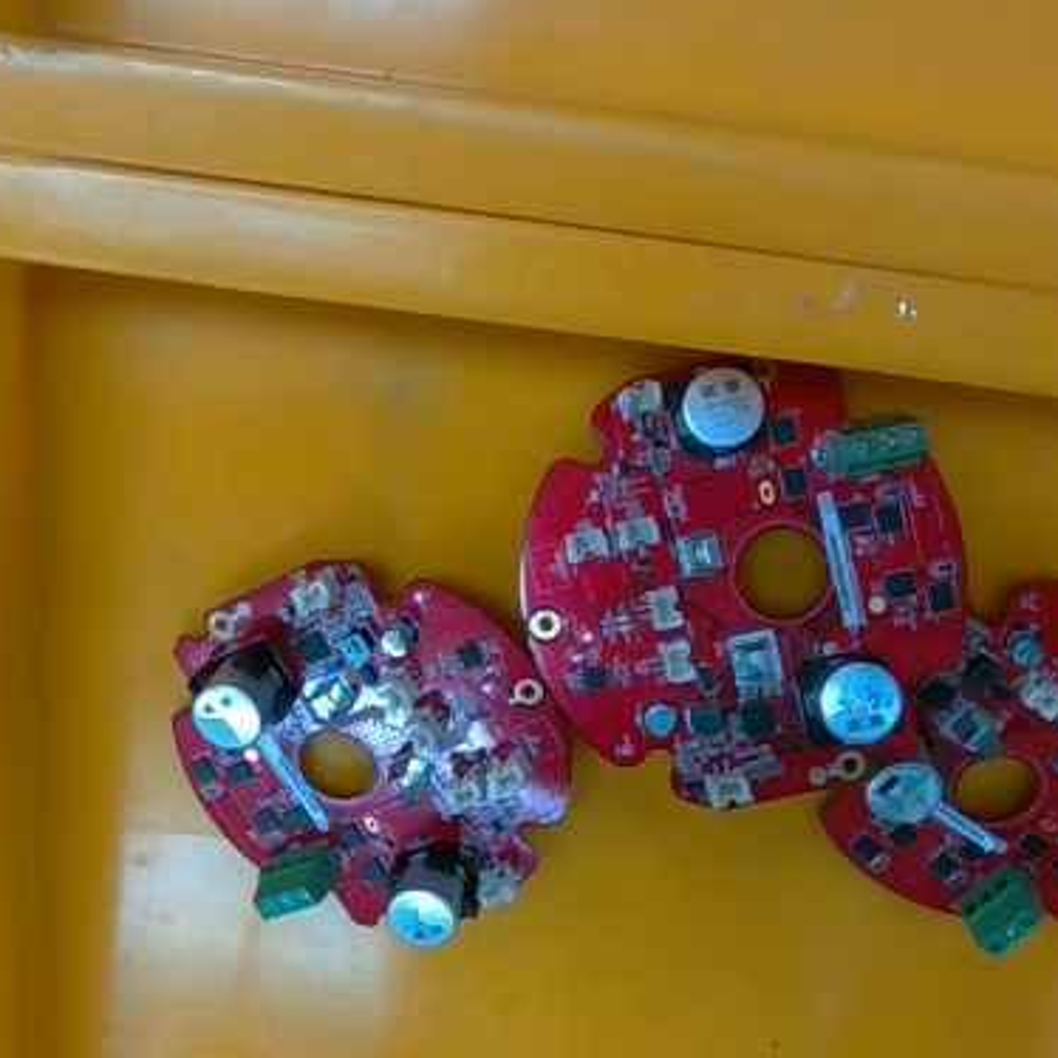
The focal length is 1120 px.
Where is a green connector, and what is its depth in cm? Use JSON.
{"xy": [1005, 906], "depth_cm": 25.8}
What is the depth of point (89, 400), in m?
0.238
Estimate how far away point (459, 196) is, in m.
0.160
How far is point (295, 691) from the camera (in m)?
0.249
